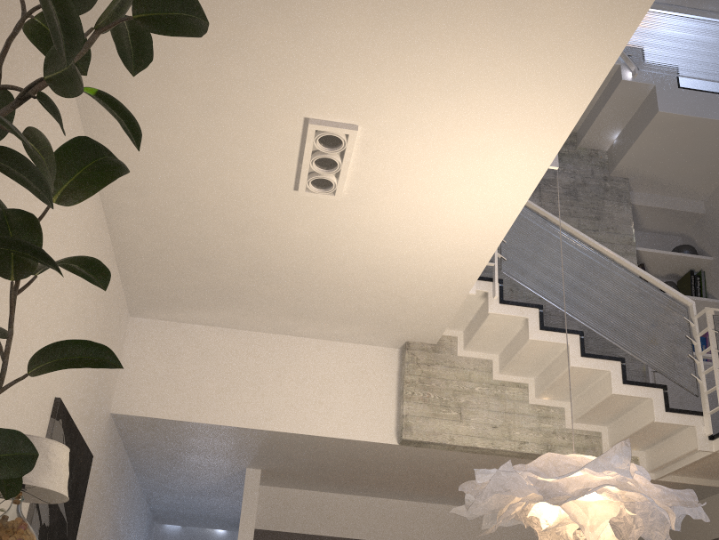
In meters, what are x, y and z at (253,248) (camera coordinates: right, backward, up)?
(-0.70, -5.23, 0.14)

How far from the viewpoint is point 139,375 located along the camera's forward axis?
19.9 feet

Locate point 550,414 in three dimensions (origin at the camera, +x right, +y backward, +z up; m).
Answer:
(1.52, -6.28, -1.15)

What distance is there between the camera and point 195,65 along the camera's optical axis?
3759 mm

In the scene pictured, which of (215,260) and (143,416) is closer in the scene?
(215,260)

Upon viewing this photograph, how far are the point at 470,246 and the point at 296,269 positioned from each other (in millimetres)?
1212

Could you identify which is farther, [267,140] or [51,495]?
[267,140]

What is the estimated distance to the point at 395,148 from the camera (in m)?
4.22

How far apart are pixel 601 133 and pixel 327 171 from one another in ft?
13.0

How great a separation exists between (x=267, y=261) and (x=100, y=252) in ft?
3.61

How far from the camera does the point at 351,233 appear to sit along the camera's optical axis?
16.4ft

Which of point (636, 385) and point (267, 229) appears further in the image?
point (636, 385)

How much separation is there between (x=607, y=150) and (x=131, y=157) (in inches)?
192

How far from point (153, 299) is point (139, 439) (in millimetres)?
1314

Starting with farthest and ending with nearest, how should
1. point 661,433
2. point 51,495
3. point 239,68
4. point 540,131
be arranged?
1. point 661,433
2. point 540,131
3. point 239,68
4. point 51,495

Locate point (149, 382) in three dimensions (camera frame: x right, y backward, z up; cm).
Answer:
(-164, -606, -88)

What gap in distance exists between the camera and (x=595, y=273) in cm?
590

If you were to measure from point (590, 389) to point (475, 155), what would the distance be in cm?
258

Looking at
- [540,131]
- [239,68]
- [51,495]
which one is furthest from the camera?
[540,131]

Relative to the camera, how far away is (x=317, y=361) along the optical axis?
20.9 feet

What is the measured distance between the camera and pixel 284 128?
13.5 ft

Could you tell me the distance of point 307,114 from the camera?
13.2 feet

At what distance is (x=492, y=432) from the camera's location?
6.13 meters
